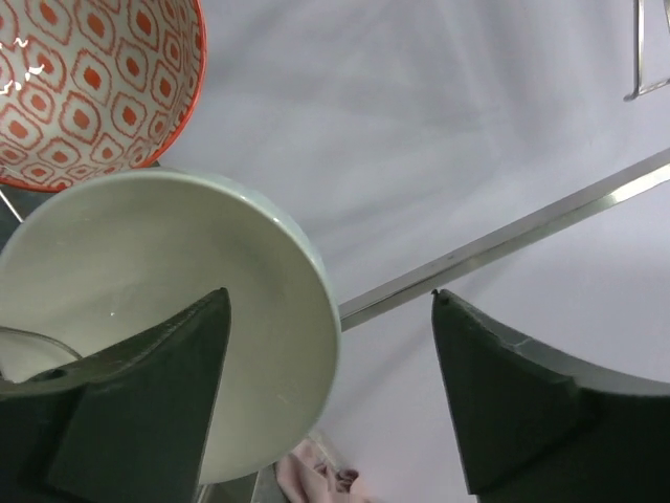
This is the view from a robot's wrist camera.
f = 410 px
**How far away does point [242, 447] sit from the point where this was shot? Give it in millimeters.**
I'd estimate 165mm.

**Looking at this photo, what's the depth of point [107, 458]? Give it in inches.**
It's roughly 3in from the lens.

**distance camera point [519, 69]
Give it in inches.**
Maybe 12in.

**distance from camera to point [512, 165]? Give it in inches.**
About 12in from the camera.

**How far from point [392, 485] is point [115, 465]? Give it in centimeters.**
Around 44cm.

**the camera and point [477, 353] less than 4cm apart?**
Nope

